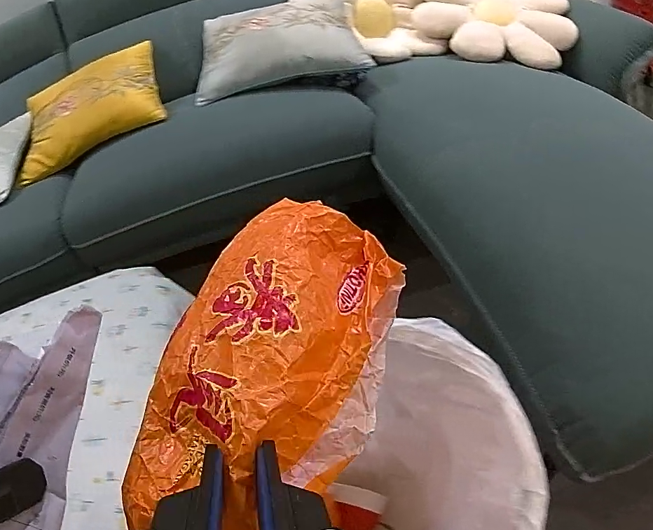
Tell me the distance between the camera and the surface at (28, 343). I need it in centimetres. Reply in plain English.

Depth: 40.3 cm.

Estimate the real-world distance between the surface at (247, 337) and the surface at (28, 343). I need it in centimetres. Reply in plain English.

That's roughly 41.5 cm.

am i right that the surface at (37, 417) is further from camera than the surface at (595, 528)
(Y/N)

N

